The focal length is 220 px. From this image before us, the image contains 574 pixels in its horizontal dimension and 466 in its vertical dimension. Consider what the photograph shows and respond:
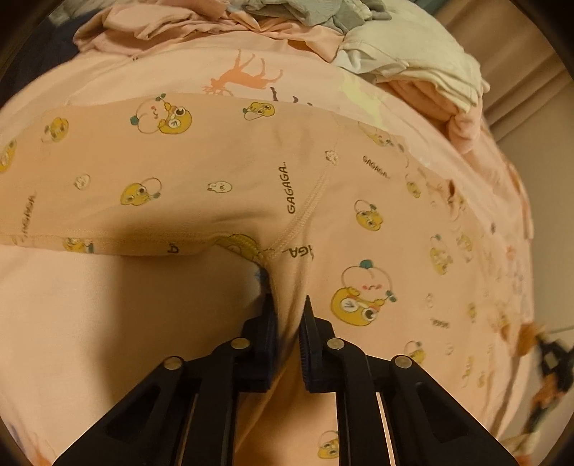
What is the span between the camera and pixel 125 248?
3.51 inches

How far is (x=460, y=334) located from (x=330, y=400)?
0.524ft

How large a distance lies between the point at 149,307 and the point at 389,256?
156 millimetres

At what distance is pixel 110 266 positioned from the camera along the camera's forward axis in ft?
0.284

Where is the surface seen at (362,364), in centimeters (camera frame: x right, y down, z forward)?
(2.6, 4.1, 6.5)

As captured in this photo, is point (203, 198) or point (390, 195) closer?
point (203, 198)

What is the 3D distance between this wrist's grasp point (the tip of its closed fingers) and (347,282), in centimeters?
4.0

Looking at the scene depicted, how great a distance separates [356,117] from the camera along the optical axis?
0.666 feet

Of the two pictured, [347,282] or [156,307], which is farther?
[347,282]

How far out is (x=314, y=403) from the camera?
3.85 inches

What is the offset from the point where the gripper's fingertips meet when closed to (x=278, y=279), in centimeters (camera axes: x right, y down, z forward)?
(-0.3, -1.8, -2.3)

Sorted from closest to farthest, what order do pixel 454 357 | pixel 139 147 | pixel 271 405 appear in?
pixel 271 405
pixel 139 147
pixel 454 357

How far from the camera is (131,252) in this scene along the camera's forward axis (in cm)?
9.1

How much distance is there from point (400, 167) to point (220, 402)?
0.760 feet

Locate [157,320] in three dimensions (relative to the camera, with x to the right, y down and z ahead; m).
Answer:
(-0.062, 0.036, 0.089)

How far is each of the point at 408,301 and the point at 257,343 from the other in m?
0.121

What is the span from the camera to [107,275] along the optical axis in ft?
0.278

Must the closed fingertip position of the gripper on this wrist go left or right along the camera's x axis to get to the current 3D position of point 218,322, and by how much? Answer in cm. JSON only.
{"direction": "left", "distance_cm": 3.3}

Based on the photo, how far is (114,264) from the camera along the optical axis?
8.8 cm

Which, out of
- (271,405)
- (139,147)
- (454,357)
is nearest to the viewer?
(271,405)

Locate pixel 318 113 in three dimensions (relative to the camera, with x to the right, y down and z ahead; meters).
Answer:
(0.029, -0.117, 0.169)

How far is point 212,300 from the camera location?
102 mm

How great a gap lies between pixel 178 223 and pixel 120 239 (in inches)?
1.29

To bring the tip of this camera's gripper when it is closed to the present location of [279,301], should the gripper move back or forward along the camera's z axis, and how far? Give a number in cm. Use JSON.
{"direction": "back", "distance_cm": 2.8}

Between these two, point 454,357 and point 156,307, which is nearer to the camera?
point 156,307

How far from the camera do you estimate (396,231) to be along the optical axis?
0.531ft
